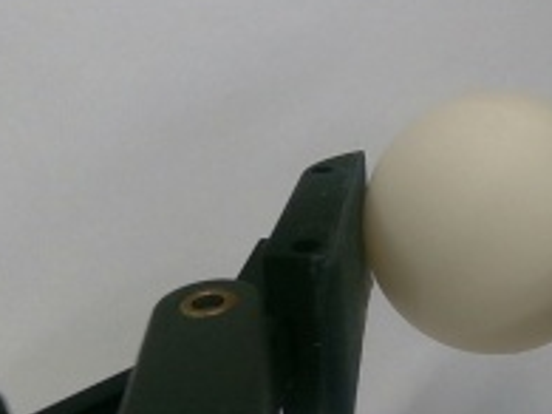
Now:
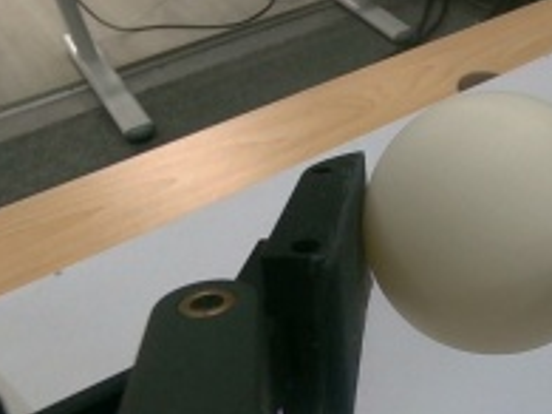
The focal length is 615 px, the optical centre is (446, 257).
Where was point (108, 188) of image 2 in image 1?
out of view
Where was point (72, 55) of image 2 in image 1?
out of view
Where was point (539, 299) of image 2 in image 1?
moved
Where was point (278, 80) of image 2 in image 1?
out of view
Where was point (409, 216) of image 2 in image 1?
moved
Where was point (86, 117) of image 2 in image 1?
out of view
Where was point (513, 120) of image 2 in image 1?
moved
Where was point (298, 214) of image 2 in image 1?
on the gripper
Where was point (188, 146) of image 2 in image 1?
out of view
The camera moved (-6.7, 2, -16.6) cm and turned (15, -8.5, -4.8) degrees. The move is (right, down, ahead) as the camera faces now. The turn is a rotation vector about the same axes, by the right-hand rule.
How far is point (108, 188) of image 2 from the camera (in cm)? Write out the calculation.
Same point in image 1: out of view, so can't triangulate
Depth ≈ 42.1 cm
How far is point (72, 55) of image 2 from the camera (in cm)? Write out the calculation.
Same point in image 1: out of view, so can't triangulate
Depth ≈ 163.9 cm
